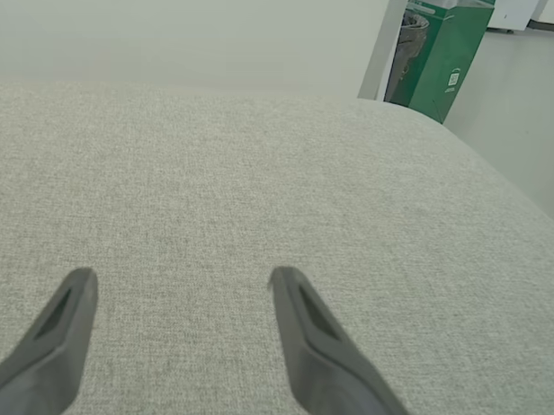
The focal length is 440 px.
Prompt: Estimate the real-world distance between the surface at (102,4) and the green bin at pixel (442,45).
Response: 90.8 centimeters.

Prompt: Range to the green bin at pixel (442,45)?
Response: 124.0 centimeters.

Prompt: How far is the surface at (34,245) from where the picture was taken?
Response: 19.4 centimeters.

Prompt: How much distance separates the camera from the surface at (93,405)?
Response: 14.7 centimeters.

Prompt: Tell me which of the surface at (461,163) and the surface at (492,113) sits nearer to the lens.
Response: The surface at (461,163).

